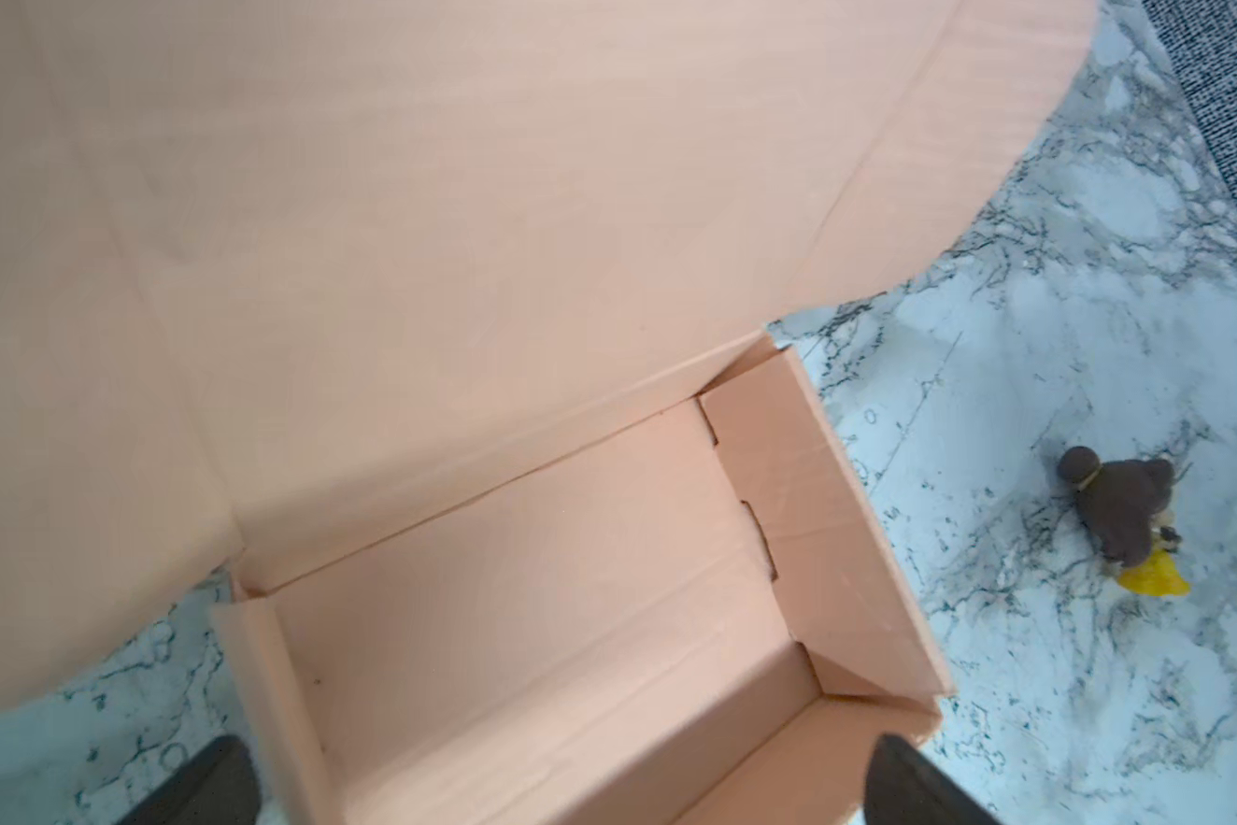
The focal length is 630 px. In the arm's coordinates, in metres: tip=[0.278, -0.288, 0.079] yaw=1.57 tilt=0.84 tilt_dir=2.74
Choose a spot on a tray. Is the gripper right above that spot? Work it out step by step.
Tray: pixel (552, 665)
Going straight down, the gripper lands at: (437, 704)
Gap right in the image ≈ 0.031 m
Gap up in the image ≈ 0.007 m
Image right, in the arm's axes = (cos(yaw), sin(yaw)) = (cos(1.57), sin(1.57)) = (0.001, 1.000)
Image up, in the arm's axes = (-sin(yaw), cos(yaw)) = (-1.000, 0.001)
Move = gap right × image right + gap up × image up = 0.031 × (0.001, 1.000) + 0.007 × (-1.000, 0.001) = (-0.007, 0.031) m
New position = tip + move = (0.278, -0.288) + (-0.007, 0.031) = (0.271, -0.257) m
Distance to move = √((-0.007)² + 0.031²) = 0.032 m
Lined up (within 0.02 m)? 0.032 ≥ 0.02, so no
